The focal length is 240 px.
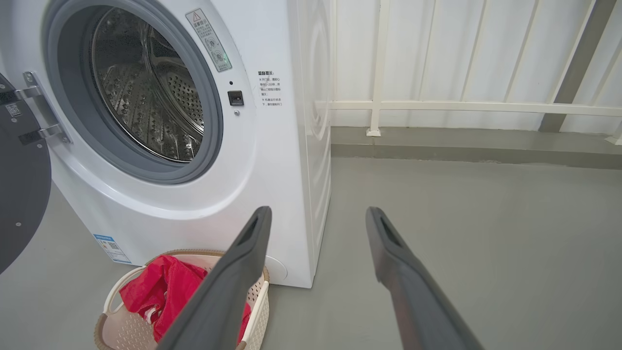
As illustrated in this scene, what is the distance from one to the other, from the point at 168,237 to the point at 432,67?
1.174 metres

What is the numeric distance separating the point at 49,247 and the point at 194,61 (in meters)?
0.930

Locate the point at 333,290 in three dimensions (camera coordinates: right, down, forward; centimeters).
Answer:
(5.9, 27.0, 56.3)

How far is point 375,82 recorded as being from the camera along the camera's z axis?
3.420 ft

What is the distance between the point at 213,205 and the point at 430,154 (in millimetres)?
970

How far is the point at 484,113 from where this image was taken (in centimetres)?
113.6

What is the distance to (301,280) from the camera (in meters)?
0.532

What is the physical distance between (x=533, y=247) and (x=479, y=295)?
253mm

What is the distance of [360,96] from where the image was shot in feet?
3.778

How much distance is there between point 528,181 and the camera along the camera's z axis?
873mm

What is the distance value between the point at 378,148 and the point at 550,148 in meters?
0.704

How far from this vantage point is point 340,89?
1.151 metres

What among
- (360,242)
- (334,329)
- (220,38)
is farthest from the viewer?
(360,242)

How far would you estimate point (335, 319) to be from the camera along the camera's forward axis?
50.4 centimetres

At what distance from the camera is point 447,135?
1143 mm

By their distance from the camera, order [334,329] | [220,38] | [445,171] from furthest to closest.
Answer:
[445,171] → [334,329] → [220,38]

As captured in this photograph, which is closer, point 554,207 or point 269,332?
point 269,332

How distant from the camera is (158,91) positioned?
687mm

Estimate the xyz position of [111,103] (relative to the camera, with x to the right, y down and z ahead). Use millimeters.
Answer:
(-416, -155, 496)

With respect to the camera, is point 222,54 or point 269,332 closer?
point 222,54

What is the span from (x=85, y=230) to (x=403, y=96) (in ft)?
4.575

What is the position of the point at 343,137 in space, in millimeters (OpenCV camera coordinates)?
(174, -189, 1167)

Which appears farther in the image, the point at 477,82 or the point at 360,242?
the point at 477,82
